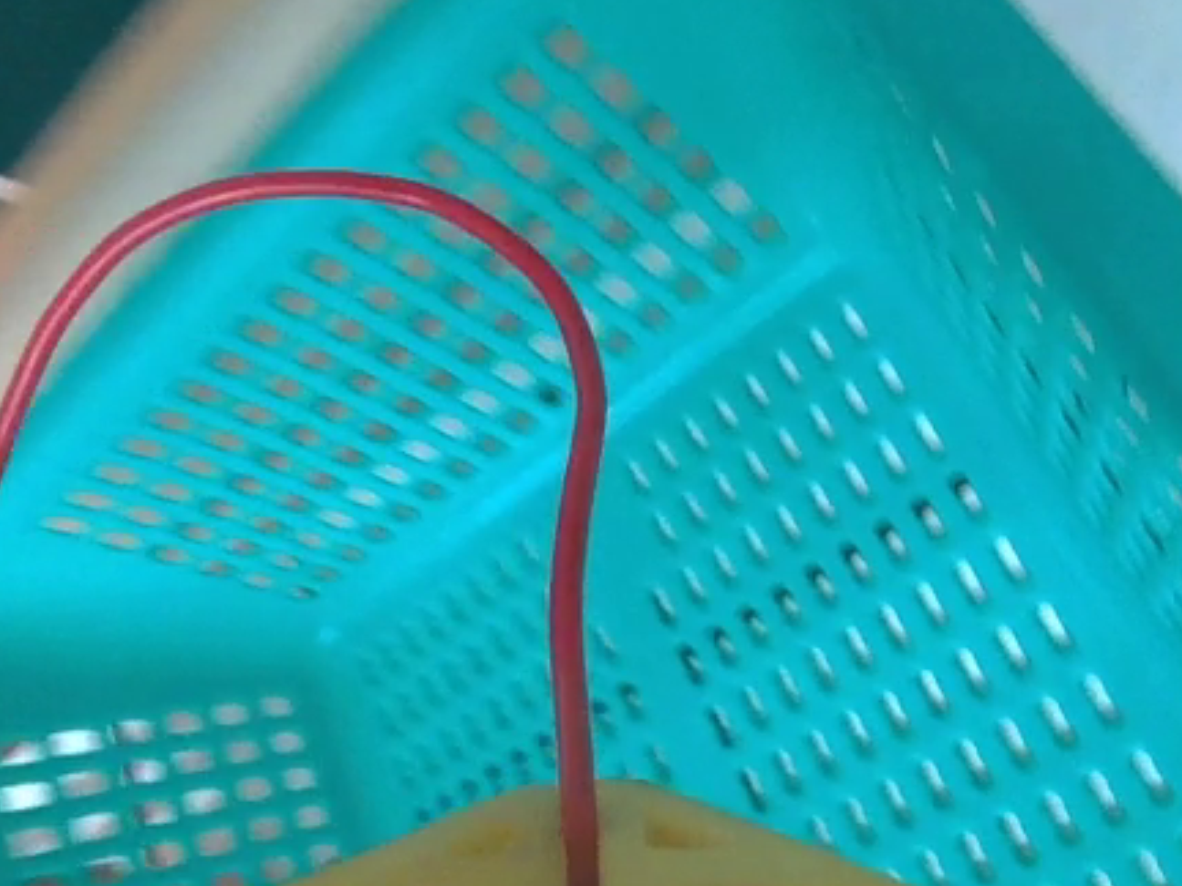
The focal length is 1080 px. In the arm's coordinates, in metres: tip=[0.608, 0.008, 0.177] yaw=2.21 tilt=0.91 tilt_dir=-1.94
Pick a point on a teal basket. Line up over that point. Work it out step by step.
Teal basket: at (1013, 567)
Going straight down, the gripper lands at: (1002, 775)
Offset right in the image ≈ 0.007 m
Offset up in the image ≈ 0.040 m
Image right, in the arm's axes = (cos(yaw), sin(yaw)) = (cos(2.21), sin(2.21)) = (-0.597, 0.803)
Image up, in the arm's axes = (-sin(yaw), cos(yaw)) = (-0.803, -0.597)
Move = offset right × image right + offset up × image up = 0.007 × (-0.597, 0.803) + 0.040 × (-0.803, -0.597) = (-0.036, -0.018) m
Target = tip + move = (0.608, 0.008) + (-0.036, -0.018) = (0.572, -0.010) m
Distance to move = √((-0.036)² + (-0.018)²) = 0.040 m
Lined up before moving (within 0.02 m)? 0.040 ≥ 0.02, so no
